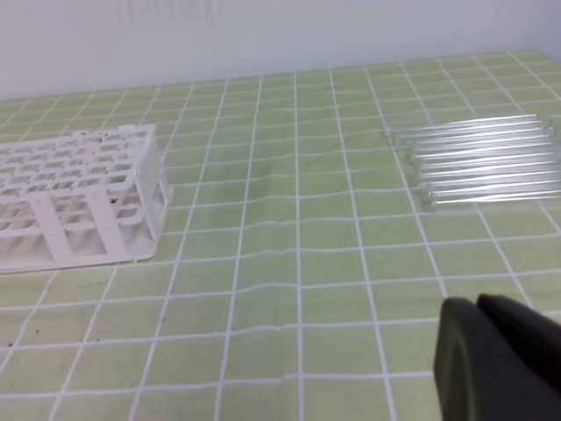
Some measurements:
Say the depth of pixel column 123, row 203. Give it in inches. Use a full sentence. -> In this image, the depth of pixel column 123, row 203 is roughly 15.6 inches.
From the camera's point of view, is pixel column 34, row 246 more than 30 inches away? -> no
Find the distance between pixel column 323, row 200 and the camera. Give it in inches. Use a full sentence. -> The camera sees pixel column 323, row 200 at a depth of 17.8 inches.
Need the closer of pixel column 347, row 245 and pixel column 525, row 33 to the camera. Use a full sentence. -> Looking at pixel column 347, row 245 and pixel column 525, row 33, the camera sits closer to pixel column 347, row 245.
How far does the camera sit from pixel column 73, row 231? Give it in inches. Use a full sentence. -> The camera sees pixel column 73, row 231 at a depth of 15.8 inches.
